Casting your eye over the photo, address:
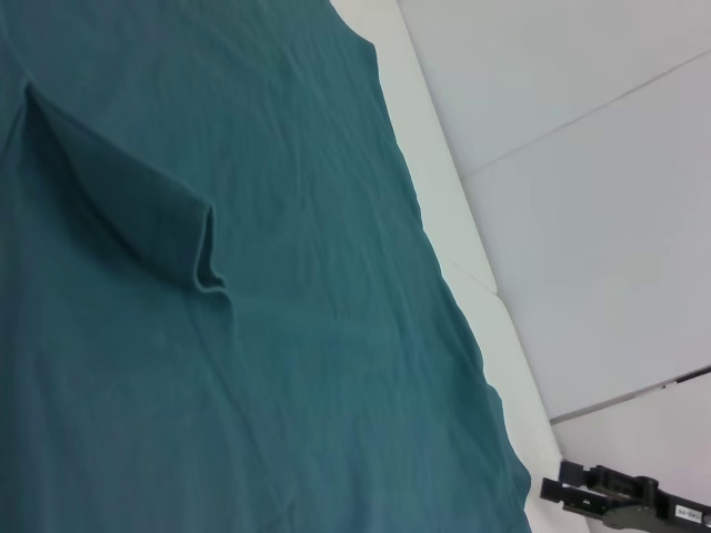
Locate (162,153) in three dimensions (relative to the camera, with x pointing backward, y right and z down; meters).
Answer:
(-0.353, -0.096, -0.061)

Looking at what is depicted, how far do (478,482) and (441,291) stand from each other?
191 mm

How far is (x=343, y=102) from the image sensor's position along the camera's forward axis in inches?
25.76

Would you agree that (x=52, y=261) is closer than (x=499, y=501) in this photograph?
Yes

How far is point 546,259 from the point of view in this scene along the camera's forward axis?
3.009ft

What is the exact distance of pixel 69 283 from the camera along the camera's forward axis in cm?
25.4

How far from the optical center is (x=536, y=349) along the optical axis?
35.26 inches

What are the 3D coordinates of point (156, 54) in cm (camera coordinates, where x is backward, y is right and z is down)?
(-39.0, -10.9, -12.4)

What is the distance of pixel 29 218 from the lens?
0.817 ft

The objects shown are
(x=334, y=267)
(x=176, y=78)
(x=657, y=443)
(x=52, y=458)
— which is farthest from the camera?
(x=657, y=443)

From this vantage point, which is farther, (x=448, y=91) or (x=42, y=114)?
(x=448, y=91)

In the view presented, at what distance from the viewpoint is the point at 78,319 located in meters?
0.250

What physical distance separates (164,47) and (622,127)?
69.0cm

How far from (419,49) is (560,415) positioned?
625 millimetres

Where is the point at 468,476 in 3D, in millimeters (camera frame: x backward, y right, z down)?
(-527, 93, 160)

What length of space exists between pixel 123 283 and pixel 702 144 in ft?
2.589

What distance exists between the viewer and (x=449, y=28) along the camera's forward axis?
1.096 meters

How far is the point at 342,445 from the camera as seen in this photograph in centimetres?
38.5

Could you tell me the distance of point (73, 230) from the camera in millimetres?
266

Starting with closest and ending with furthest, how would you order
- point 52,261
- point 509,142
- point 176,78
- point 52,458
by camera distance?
point 52,458 → point 52,261 → point 176,78 → point 509,142

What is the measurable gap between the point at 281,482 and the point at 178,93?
8.85 inches

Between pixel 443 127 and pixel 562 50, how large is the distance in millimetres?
199

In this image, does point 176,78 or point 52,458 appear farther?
point 176,78
